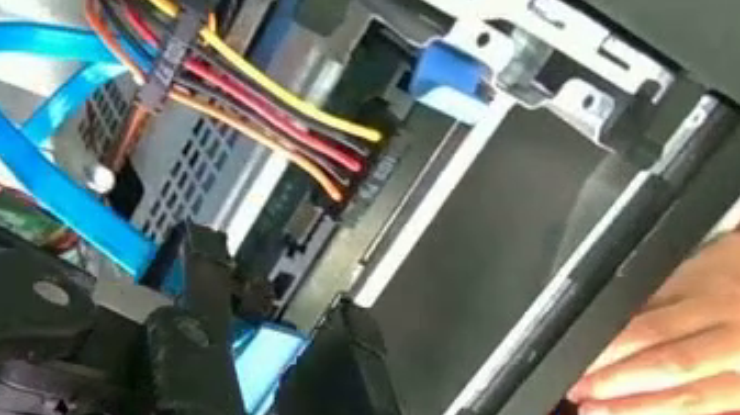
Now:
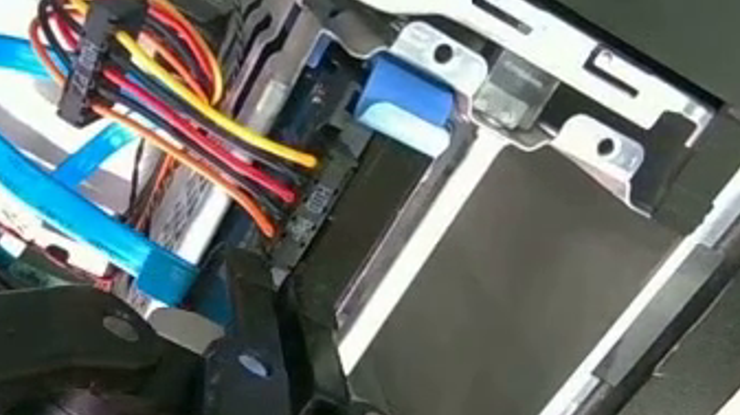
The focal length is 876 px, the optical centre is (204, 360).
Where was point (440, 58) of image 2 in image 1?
[480, 43]
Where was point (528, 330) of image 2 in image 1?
[476, 230]
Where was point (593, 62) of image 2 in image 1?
[603, 46]
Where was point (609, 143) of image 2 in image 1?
[590, 99]
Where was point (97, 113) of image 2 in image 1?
[175, 99]
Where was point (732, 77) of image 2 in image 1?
[699, 55]
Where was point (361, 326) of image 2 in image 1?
[390, 258]
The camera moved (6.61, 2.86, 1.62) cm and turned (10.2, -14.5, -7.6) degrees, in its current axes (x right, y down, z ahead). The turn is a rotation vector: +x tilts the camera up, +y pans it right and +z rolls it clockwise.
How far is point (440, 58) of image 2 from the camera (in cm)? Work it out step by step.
In image 1: (480, 43)
Lens distortion: small
With the camera's turn undone = (480, 43) rotated by (-10.2, 14.5, 7.6) degrees = (765, 239)
Parallax in x = 765 − 440 = 325 px
Pixels from centre = 765 − 204 = 561 px
Depth = (focal length × move right − pixels from centre × move ahead) / parallax = (876 × 6.61 − 561 × 1.62) / 325 = (5790.36 − 908.82) / 325 = 4881.54 / 325 = 15.0 cm
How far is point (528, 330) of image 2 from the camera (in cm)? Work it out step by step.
In image 1: (476, 230)
Lens distortion: small
With the camera's turn undone = (476, 230) rotated by (-10.2, 14.5, 7.6) degrees = (749, 438)
Parallax in x = 749 − 528 = 221 px
Pixels from centre = 749 − 204 = 545 px
Depth = (focal length × move right − pixels from centre × move ahead) / parallax = (876 × 6.61 − 545 × 1.62) / 221 = (5790.36 − 882.9) / 221 = 4907.46 / 221 = 22.2 cm
